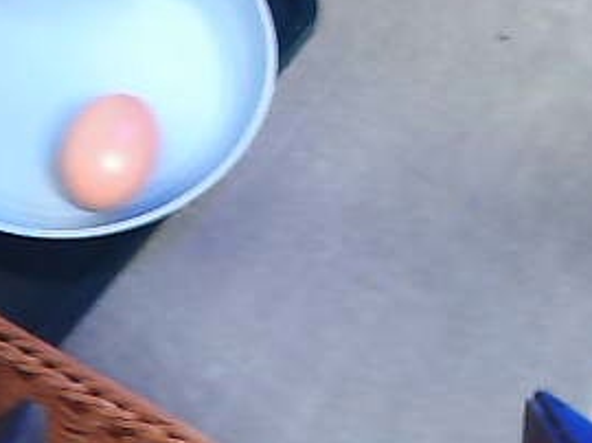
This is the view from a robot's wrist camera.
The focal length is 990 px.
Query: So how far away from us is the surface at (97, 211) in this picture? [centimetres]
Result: Maybe 47.4 cm.
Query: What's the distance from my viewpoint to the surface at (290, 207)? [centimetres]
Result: I'd estimate 50.0 cm.
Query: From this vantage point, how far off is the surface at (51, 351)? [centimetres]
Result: I'd say 39.4 cm.
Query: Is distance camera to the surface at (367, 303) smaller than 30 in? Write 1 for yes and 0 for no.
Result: 1
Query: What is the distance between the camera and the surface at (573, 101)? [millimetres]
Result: Roughly 542 mm from the viewpoint.
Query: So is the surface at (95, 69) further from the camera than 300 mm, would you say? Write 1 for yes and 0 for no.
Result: 1
